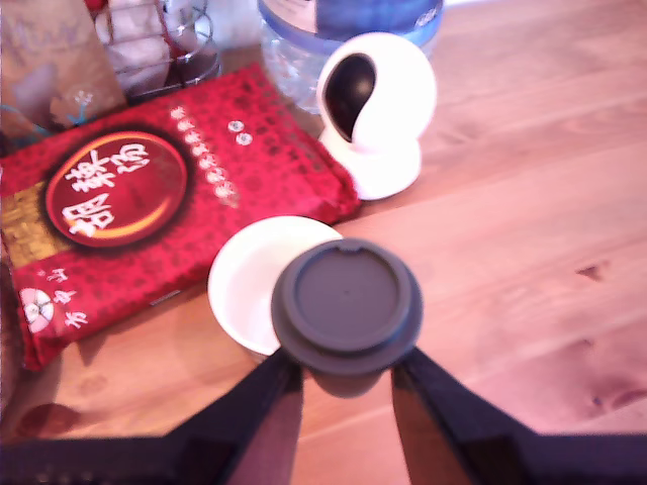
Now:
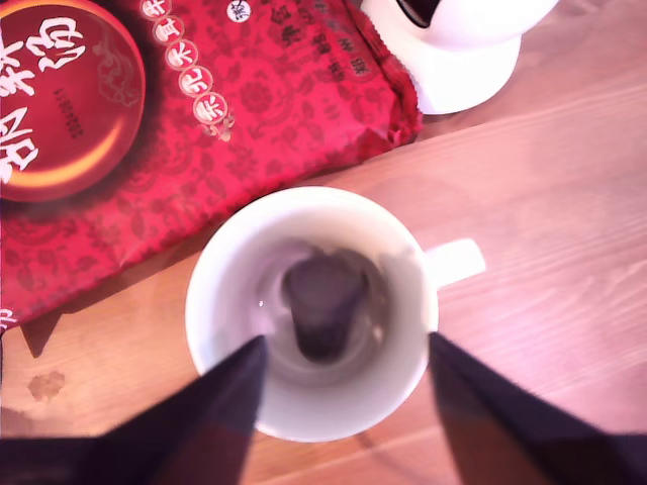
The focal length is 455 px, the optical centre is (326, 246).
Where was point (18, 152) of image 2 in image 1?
[100, 218]
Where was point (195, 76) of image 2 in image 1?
[216, 173]
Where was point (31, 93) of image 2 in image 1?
[112, 185]
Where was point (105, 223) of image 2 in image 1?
[153, 258]
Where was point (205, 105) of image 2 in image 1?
[221, 188]
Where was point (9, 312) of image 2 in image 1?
[83, 315]
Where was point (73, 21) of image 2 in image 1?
[142, 146]
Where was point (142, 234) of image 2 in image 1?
[177, 264]
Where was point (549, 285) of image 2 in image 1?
[457, 305]
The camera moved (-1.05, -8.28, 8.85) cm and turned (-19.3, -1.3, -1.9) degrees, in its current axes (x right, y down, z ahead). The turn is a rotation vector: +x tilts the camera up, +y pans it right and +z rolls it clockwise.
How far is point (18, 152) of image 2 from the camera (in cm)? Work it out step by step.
In image 1: (100, 218)
Lens distortion: small
Without the rotation = (100, 218) rotated by (19.3, 1.3, 1.9) degrees = (98, 48)
Shift in y = 48 − 152 = -104 px
Pixels from centre = 48 − 246 = -198 px
Depth = (focal length × move down − pixels from centre × move ahead) ÷ shift = (455 × (-8.28) − (-198) × 8.85) ÷ (-104) = (-3767.4 − (-1752.3)) ÷ (-104) = -2015.1 ÷ (-104) = 19.4 cm
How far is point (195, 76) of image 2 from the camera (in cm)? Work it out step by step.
In image 1: (216, 173)
Lens distortion: small
Without the rotation = (216, 173) rotated by (19.3, 1.3, 1.9) degrees = (220, -3)
Shift in y = -3 − 76 = -79 px
Pixels from centre = -3 − 246 = -249 px
Depth = (focal length × move down − pixels from centre × move ahead) ÷ shift = (455 × (-8.28) − (-249) × 8.85) ÷ (-79) = (-3767.4 − (-2203.65)) ÷ (-79) = -1563.75 ÷ (-79) = 19.8 cm
